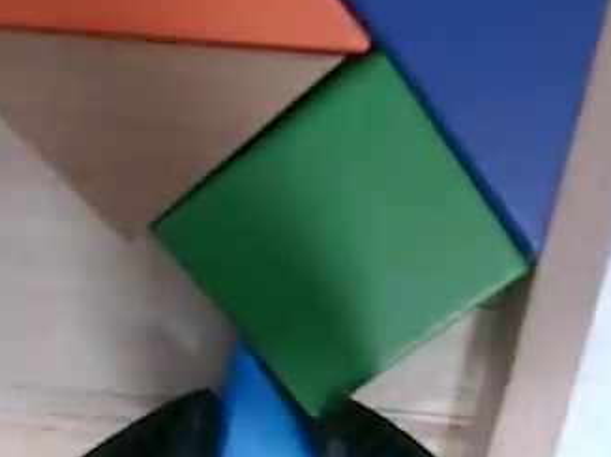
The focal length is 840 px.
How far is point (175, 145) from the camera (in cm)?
10.9
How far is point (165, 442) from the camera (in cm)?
11.2
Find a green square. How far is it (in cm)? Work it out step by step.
Pixel: (343, 238)
Opposite edges: (228, 312), (453, 156)
Apparent size = sqrt((453 - 228)^2 + (312 - 156)^2) = 274 px
True size: about 3.6 cm
Distance = focal length * true size / apparent size = 840 * 3.6 / 274 = 11.0 cm
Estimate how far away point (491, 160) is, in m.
0.108
